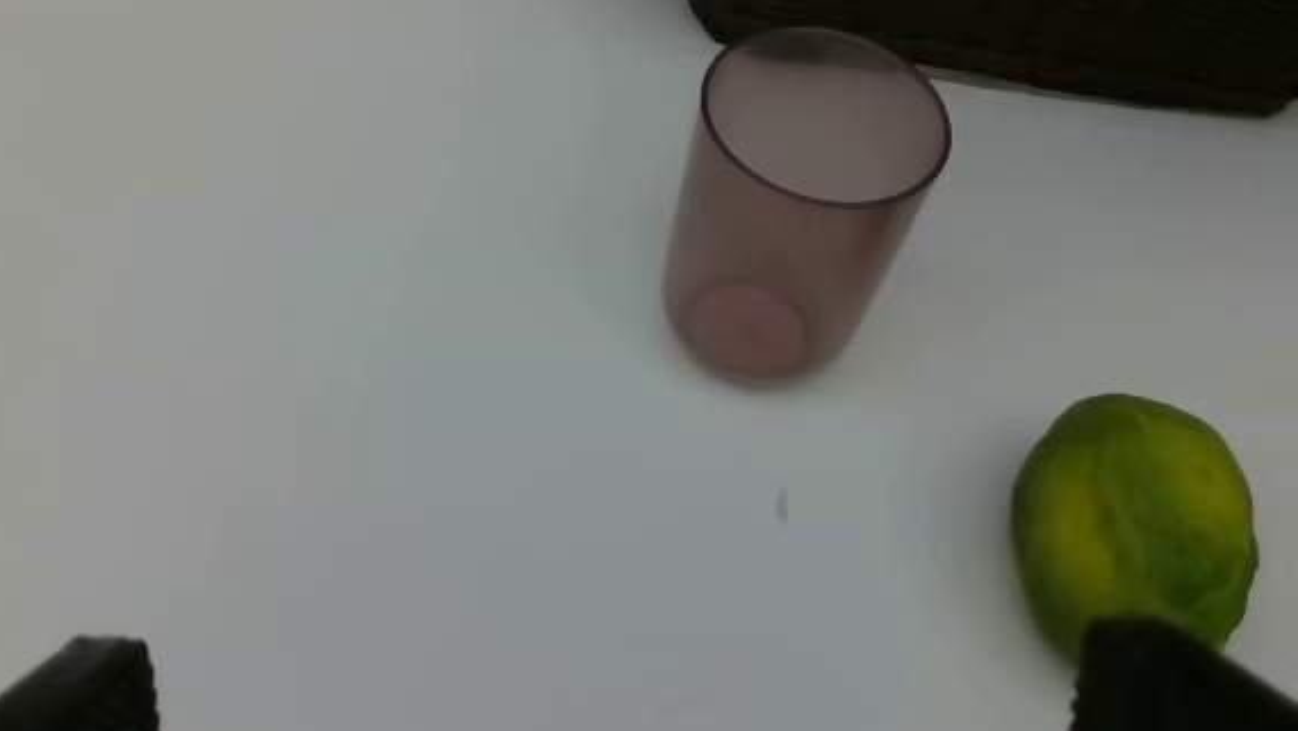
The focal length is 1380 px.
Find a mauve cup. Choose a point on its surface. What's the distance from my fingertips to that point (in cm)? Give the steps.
Where the fingertips would meet: at (619, 670), depth ≈ 12.4 cm
Mauve cup: at (820, 146), depth ≈ 40.6 cm
Ahead = object depth - fingertip depth = 40.6 - 12.4 = 28.2 cm
Right of the fingertips ≈ 6.7 cm
Down from the fingertips ≈ -8.5 cm
Distance = √(ahead² + right² + down²) = √(28.2² + 6.7² + (-8.5)²) = 30.2 cm
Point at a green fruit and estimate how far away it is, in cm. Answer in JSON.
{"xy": [1132, 499], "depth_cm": 36.2}
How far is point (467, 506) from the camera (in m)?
0.399
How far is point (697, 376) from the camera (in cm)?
43.6
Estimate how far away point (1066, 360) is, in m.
0.455
